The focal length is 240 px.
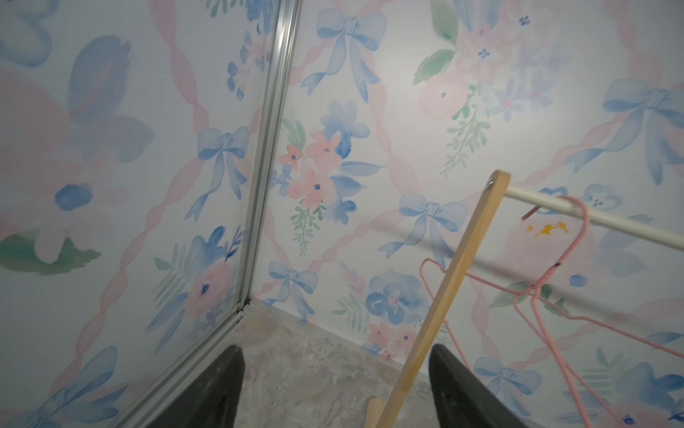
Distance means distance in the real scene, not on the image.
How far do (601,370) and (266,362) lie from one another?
72.3 cm

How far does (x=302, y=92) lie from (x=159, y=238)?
391 millimetres

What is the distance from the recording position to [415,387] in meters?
0.55

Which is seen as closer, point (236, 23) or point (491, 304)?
point (236, 23)

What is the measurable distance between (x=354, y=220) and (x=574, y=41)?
0.50m

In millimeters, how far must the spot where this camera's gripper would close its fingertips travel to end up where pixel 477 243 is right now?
234

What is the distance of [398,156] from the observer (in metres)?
0.52

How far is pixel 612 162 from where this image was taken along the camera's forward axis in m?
0.44

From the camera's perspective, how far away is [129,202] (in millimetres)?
314

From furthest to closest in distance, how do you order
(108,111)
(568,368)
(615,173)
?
(568,368), (615,173), (108,111)

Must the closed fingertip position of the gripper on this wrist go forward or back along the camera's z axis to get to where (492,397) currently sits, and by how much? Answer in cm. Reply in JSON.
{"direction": "back", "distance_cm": 2.8}

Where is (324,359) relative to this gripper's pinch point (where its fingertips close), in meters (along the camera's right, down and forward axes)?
(-0.031, 0.256, 0.458)

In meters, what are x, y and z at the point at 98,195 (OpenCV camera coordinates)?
(-0.277, -0.025, 0.277)

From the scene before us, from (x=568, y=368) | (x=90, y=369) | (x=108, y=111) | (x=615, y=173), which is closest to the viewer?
(x=108, y=111)

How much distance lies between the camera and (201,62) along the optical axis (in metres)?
0.35

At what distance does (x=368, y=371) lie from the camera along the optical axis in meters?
0.55

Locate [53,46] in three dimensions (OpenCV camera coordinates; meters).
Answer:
(-0.247, -0.140, 0.208)

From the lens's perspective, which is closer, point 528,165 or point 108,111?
point 108,111

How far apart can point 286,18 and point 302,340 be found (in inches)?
26.17

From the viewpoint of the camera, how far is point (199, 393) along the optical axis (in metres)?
0.07

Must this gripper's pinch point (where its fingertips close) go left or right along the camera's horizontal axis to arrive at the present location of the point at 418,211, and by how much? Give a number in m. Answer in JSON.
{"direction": "right", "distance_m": 0.183}

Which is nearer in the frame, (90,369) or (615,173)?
(90,369)

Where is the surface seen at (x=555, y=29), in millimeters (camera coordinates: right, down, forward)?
(385, -311, 421)

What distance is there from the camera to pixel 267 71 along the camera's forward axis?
497mm

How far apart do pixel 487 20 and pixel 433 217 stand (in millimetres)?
357

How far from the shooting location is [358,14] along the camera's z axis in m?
0.48

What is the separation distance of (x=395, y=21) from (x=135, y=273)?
0.61 metres
